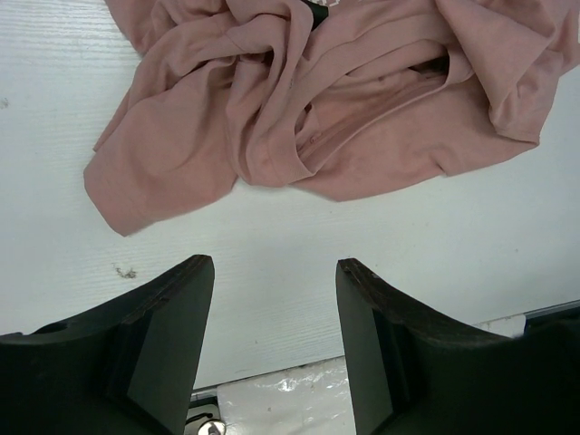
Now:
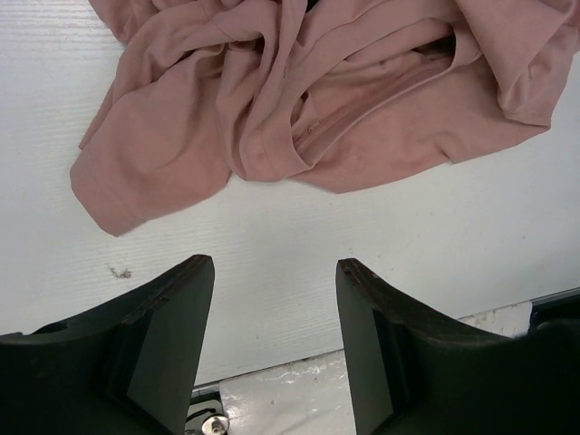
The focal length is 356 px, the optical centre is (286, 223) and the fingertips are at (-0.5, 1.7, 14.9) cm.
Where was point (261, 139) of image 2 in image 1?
[266, 146]
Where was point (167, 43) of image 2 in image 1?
[182, 54]
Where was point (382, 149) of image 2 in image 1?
[380, 161]
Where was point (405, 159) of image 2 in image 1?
[402, 170]
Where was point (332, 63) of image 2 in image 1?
[334, 77]
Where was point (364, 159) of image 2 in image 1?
[363, 169]
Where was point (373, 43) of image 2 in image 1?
[373, 60]
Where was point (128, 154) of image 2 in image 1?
[140, 157]
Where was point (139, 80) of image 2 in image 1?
[154, 87]
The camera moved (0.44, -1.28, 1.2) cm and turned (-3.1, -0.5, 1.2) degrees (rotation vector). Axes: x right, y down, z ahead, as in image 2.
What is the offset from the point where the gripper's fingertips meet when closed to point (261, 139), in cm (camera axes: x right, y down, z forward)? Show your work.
Match in image 1: (266, 146)
Lens distortion: small
Without the rotation = (266, 146) rotated by (3.1, 0.5, -1.2) degrees = (267, 126)
Shift in y = 126 - 139 = -13 px
Pixels from centre = 126 - 223 = -97 px
Depth = (focal length * move down - pixels from centre * move ahead) / shift = (356 * (-1.28) - (-97) * 1.2) / (-13) = (-455.68 - (-116.4)) / (-13) = -339.28 / (-13) = 26.1 cm
Right of the camera = (x - centre x) * depth / focal length = (261 - 286) * 26.1 / 356 = -1.8 cm
Down from the camera = (y - centre y) * depth / focal length = (139 - 223) * 26.1 / 356 = -6.2 cm
From the fingertips = (right, down, depth) - fingertips = (-1.8, -6.2, 26.1) - (-0.5, 1.7, 14.9) = (-1.3, -7.9, 11.2) cm
Between the fingers? no
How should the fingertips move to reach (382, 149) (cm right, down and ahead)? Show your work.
Match in image 1: (380, 161)
Lens distortion: small, but there's too little parallax to triangulate reliably
Depth by eye ~ 32.5 cm
Right of the camera = (x - centre x) * depth / focal length = (382 - 286) * 32.5 / 356 = 8.8 cm
Down from the camera = (y - centre y) * depth / focal length = (149 - 223) * 32.5 / 356 = -6.8 cm
From the fingertips = (right, down, depth) - fingertips = (8.8, -6.8, 32.5) - (-0.5, 1.7, 14.9) = (9.3, -8.5, 17.6) cm
Between the fingers? no
